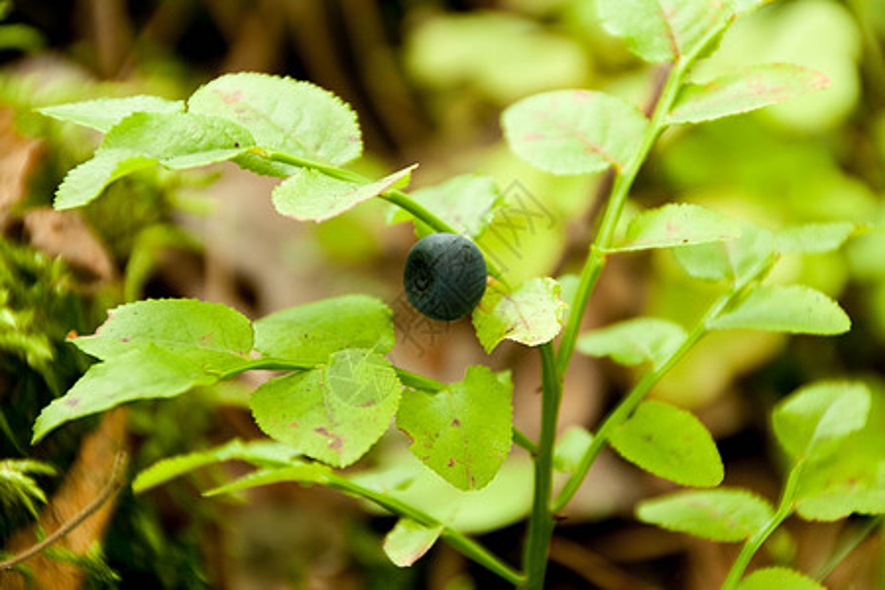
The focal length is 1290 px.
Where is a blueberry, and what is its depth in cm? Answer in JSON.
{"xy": [445, 276], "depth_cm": 11.3}
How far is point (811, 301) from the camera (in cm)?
13.1
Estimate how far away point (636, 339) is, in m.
0.145
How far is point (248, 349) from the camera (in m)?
0.117
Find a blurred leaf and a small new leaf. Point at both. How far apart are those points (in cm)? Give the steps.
Blurred leaf: at (122, 386), depth ≈ 10.7 cm
Small new leaf: at (744, 91), depth ≈ 12.6 cm
Offset across the image ≈ 6.2 cm
Depth offset = 12.6 − 10.7 = 1.9 cm
Straight-line distance = √(offset across the image² + depth offset²) = √(6.2² + 1.9²) = 6.5 cm
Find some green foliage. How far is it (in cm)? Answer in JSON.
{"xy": [708, 514], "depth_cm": 14.1}
